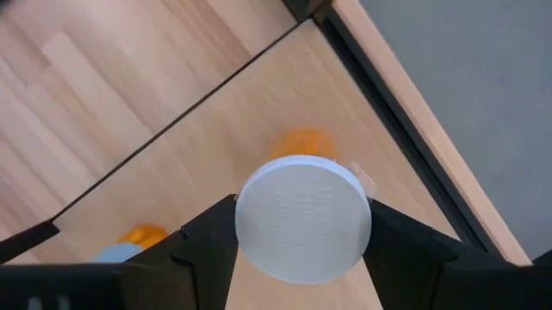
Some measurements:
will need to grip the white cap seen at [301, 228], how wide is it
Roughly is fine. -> Roughly 5 cm.
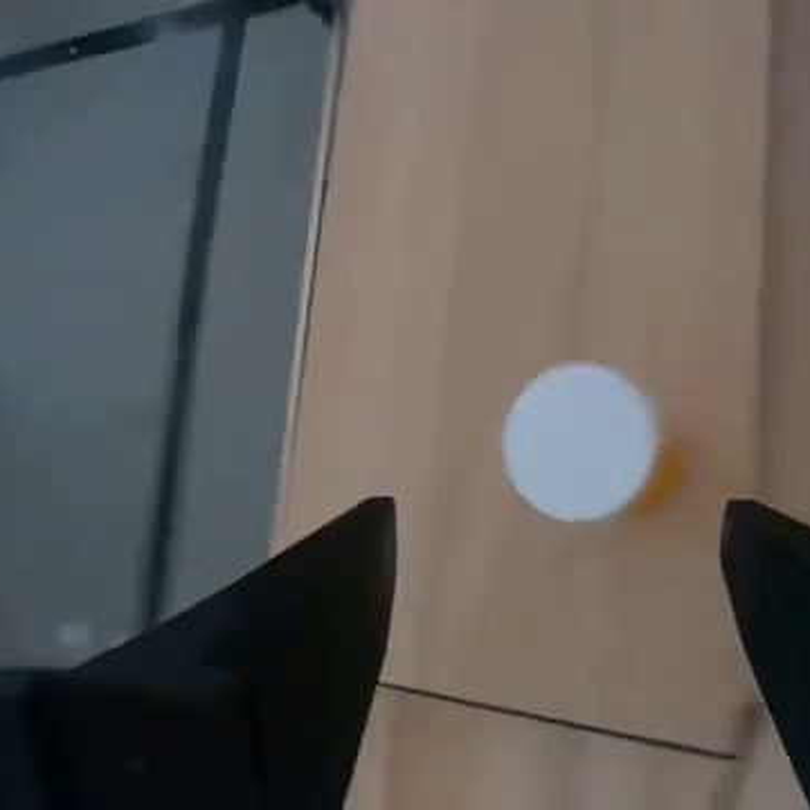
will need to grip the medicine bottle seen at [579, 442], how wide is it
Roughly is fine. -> Roughly 5 cm.
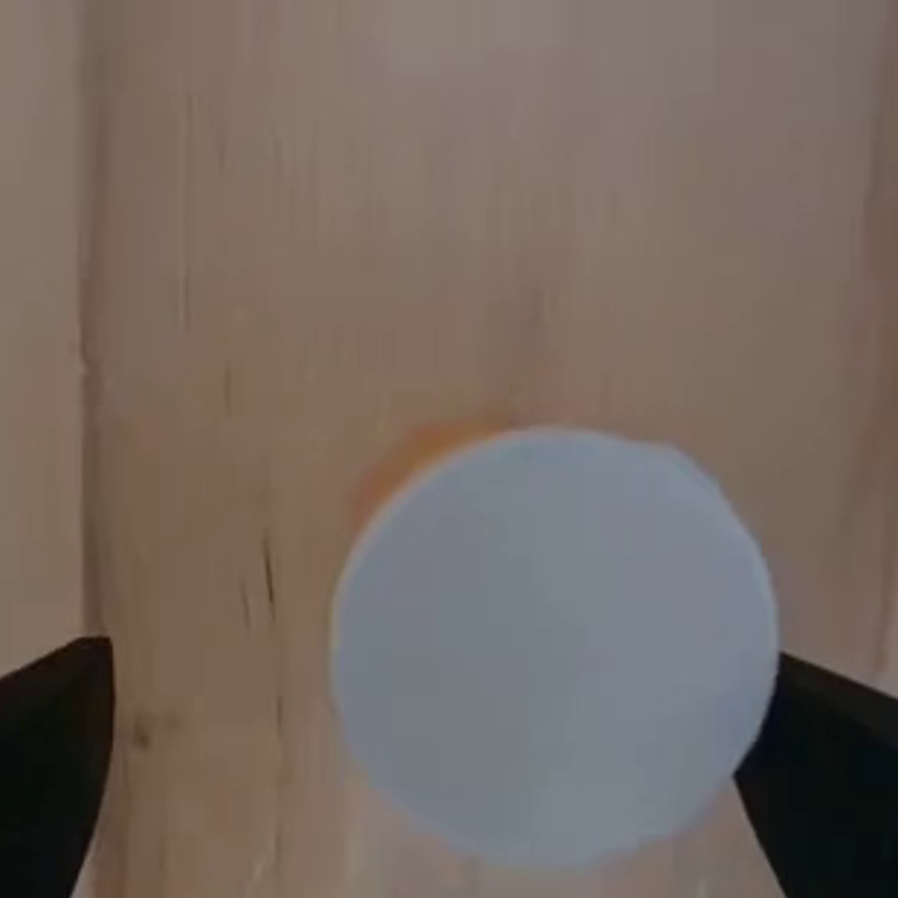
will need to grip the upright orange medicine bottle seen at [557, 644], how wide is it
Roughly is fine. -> Roughly 4 cm.
